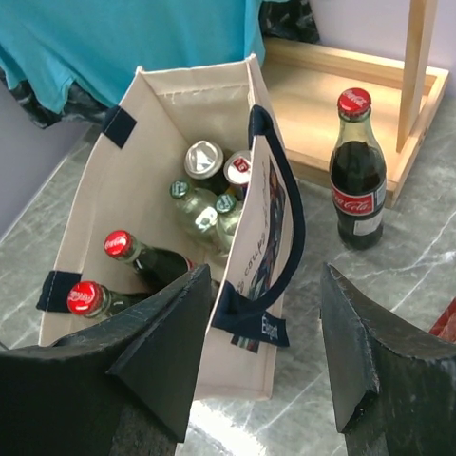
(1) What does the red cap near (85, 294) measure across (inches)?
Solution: Just about 1.1 inches.
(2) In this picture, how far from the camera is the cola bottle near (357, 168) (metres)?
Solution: 0.378 metres, roughly.
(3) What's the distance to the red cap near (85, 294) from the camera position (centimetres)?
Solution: It's 28.9 centimetres away.
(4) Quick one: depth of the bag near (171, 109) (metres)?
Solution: Maybe 0.464 metres.
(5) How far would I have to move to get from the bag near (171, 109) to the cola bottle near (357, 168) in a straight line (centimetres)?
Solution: Close to 24.6 centimetres.
